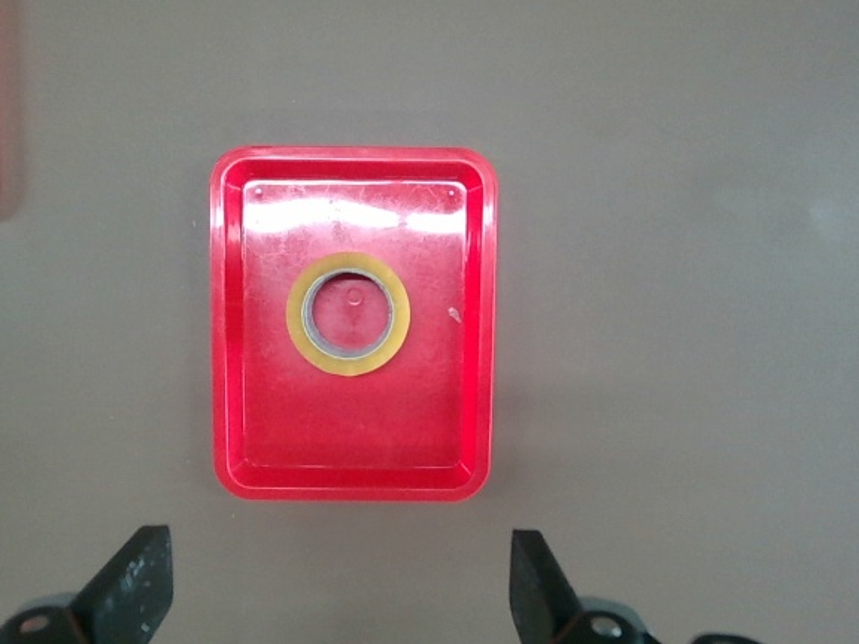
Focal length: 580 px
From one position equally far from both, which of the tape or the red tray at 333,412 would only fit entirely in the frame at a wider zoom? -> the red tray
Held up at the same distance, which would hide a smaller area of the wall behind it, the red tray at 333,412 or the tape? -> the tape
